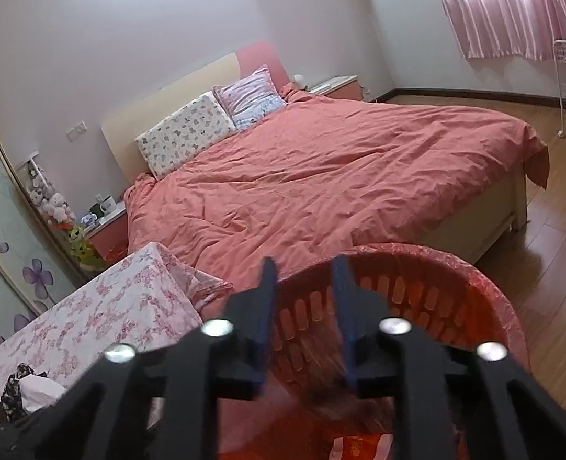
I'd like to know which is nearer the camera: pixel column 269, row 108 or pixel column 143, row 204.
Pixel column 143, row 204.

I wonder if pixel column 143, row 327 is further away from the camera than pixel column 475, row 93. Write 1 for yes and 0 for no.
0

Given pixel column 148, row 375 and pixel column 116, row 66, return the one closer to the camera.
Pixel column 148, row 375.

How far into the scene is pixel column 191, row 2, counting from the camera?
6.5 ft.

